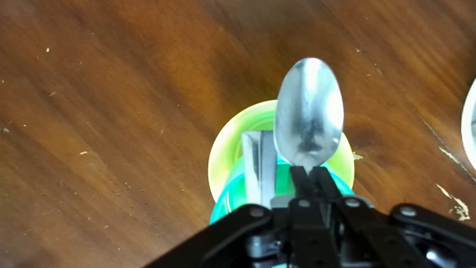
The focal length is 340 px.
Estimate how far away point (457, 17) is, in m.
0.295
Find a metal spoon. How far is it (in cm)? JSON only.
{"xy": [308, 112], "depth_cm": 16.3}
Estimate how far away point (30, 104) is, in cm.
32.0
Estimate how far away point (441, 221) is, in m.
0.115
